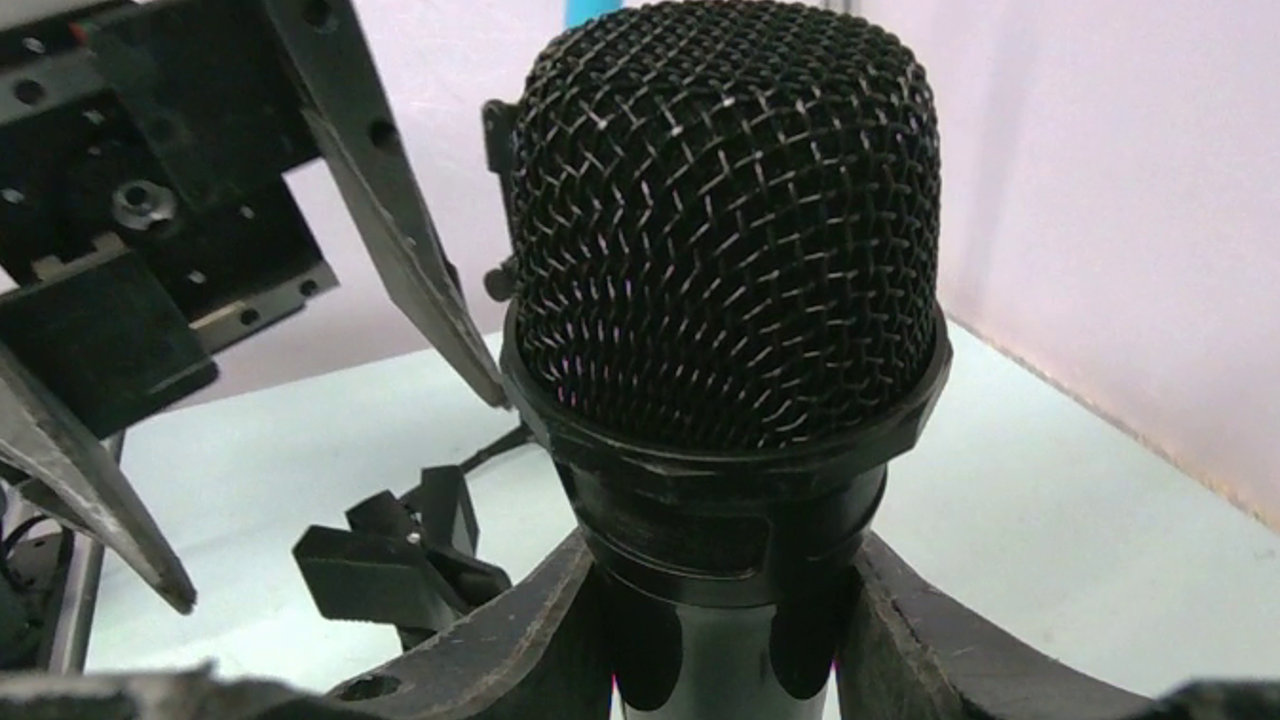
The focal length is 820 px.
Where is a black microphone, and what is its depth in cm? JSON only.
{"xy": [730, 350], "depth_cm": 8.1}
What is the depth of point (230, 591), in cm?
51.6
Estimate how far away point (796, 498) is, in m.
0.090
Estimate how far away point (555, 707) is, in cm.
8.4
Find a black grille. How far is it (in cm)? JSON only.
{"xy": [724, 206], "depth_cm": 7.5}
